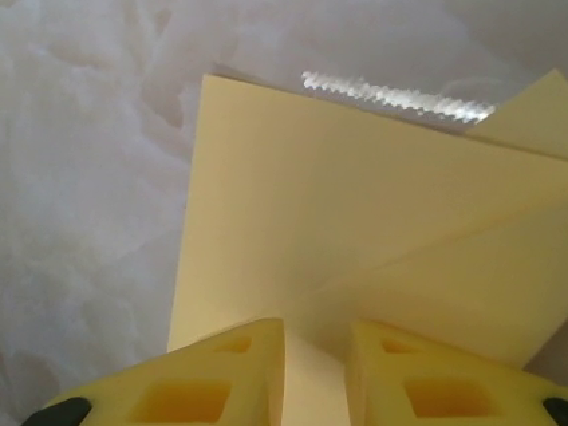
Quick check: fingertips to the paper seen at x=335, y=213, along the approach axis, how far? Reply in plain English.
Projected onto the approach axis, the distance from the fingertips to the paper seen at x=335, y=213 comes to 11mm.
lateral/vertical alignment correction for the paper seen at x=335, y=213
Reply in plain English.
For a straight-on approach to the paper seen at x=335, y=213, shift the end effector 3mm to the right and 21mm up.
